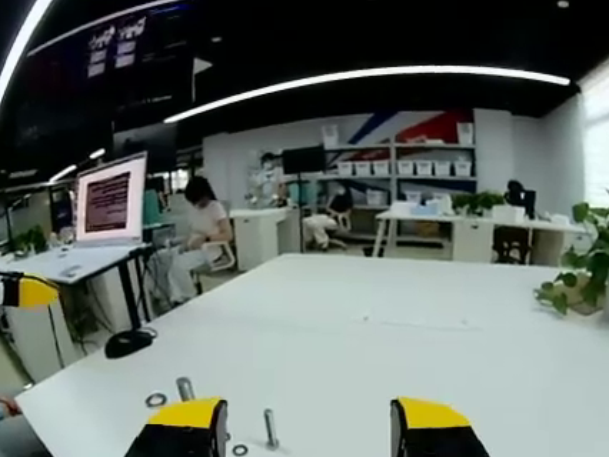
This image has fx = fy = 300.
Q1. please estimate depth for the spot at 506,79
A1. 393.7 cm

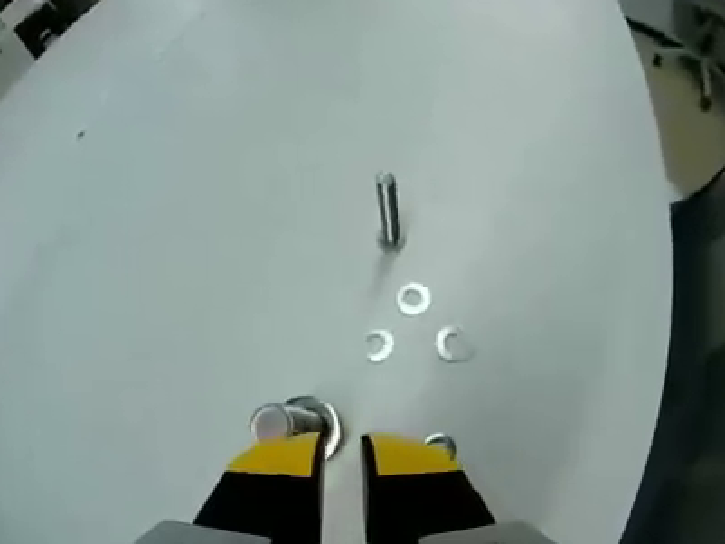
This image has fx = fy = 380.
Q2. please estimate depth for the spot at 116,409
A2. 20.8 cm

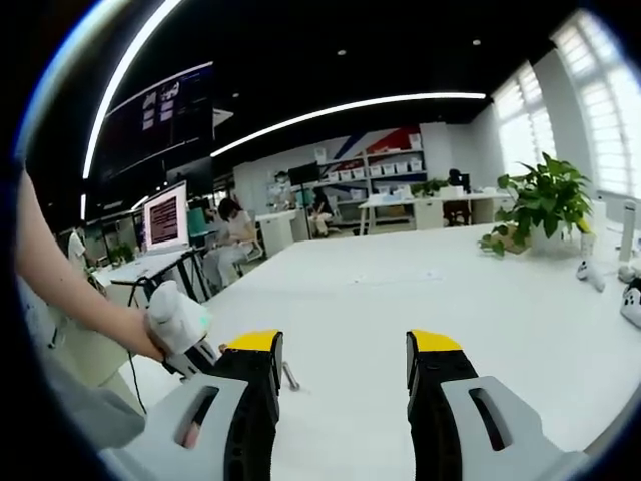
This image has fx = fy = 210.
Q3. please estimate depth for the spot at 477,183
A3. 460.0 cm

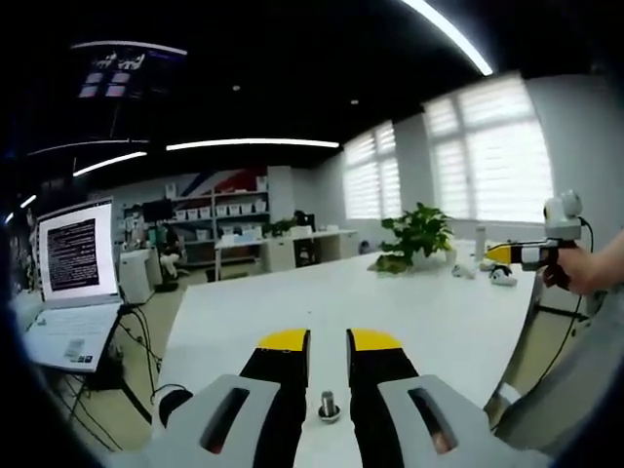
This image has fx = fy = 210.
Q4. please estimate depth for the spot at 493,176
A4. 177.5 cm

